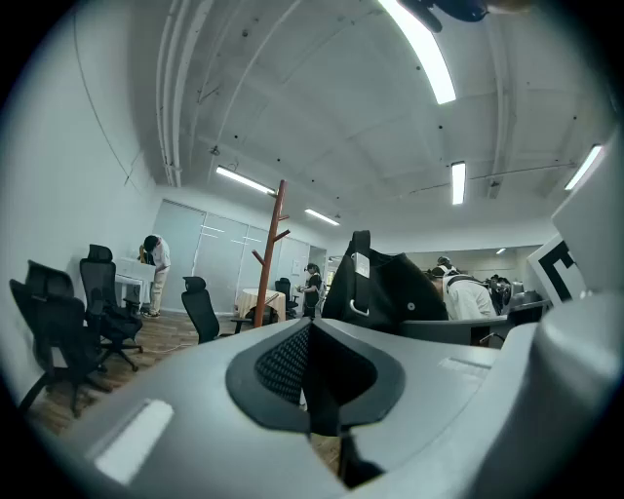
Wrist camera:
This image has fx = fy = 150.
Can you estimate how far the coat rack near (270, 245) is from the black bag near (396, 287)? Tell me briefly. Roughly 0.55 m in a straight line.
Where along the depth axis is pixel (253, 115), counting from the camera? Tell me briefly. Depth: 1.94 m.
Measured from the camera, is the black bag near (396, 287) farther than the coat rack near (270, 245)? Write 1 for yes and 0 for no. 0
